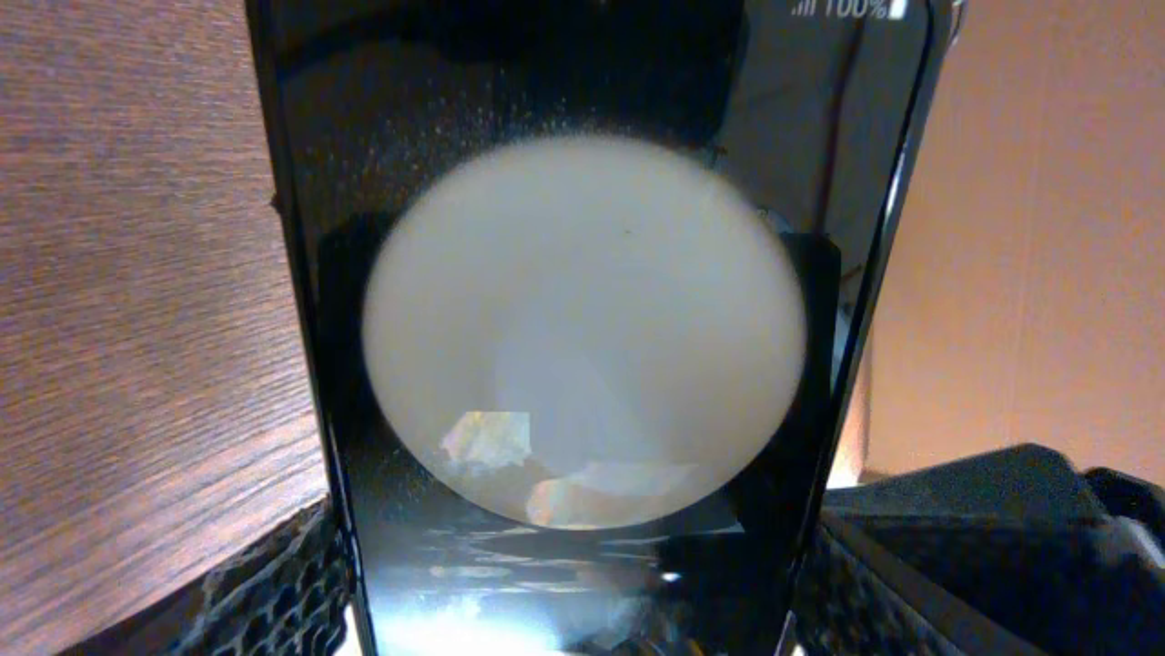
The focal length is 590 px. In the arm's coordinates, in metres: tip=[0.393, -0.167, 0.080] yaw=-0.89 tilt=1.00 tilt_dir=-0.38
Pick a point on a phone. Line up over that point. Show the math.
Phone: at (592, 179)
Spot straight below the gripper: (577, 538)
Offset right in the image ≈ -0.020 m, after correcting for the viewing angle (in raw pixels, the point is right of the landing spot)
Offset up in the image ≈ 0.051 m
Image right, in the arm's axes = (cos(yaw), sin(yaw)) = (cos(-0.89), sin(-0.89)) = (0.629, -0.777)
Image up, in the arm's axes = (-sin(yaw), cos(yaw)) = (0.777, 0.629)
Move = offset right · image right + offset up · image up = -0.020 · (0.629, -0.777) + 0.051 · (0.777, 0.629) = (0.027, 0.048) m
Target = tip + move = (0.393, -0.167) + (0.027, 0.048) = (0.420, -0.119) m
Length of the move = √(0.027² + 0.048²) = 0.055 m
Lined up to begin with (within 0.02 m)? 0.055 ≥ 0.02, so no
